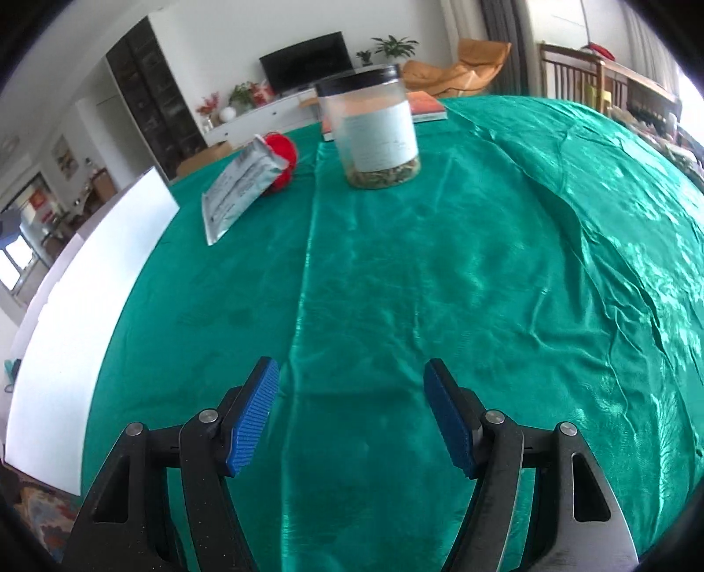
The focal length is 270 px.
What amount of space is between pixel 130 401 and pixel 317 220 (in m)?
0.238

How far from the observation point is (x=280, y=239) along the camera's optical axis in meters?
0.242

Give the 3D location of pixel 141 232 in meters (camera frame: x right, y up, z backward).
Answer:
(-0.288, 0.081, -0.297)

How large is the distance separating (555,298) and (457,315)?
6.5 centimetres

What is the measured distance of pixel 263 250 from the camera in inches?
9.40

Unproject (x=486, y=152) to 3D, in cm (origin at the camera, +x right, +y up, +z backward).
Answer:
(15.9, 15.8, -25.7)

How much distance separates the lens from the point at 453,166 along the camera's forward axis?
9.81 inches

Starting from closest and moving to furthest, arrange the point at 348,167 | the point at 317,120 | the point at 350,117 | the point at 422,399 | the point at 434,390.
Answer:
1. the point at 434,390
2. the point at 422,399
3. the point at 350,117
4. the point at 348,167
5. the point at 317,120

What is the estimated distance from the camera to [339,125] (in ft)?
0.675

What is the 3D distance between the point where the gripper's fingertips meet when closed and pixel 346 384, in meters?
0.016

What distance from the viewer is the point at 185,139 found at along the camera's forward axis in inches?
94.31

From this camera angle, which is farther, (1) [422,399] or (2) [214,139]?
(2) [214,139]

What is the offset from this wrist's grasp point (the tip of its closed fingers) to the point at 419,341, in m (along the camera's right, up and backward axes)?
(0.037, 0.009, -0.014)

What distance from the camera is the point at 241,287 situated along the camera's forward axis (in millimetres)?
214

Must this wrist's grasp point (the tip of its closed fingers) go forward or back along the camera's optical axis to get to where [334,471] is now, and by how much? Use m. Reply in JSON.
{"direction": "back", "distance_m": 0.020}

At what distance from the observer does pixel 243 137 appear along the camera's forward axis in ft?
7.863

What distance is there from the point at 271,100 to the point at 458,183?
2839mm

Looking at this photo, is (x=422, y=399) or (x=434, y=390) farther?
(x=422, y=399)

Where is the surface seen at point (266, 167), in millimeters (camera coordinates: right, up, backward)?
(-74, 112, -226)

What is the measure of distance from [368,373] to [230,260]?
0.178 meters

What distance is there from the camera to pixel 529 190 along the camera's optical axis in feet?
0.653

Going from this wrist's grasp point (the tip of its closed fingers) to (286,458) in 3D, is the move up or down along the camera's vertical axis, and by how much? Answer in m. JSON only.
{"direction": "down", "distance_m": 0.049}

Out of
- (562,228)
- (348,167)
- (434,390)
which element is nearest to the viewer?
(434,390)

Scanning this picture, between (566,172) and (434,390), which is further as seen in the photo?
(566,172)

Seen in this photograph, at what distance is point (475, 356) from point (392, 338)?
0.047 metres

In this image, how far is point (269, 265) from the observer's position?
222 mm

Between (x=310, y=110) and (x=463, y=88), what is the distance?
1.523 meters
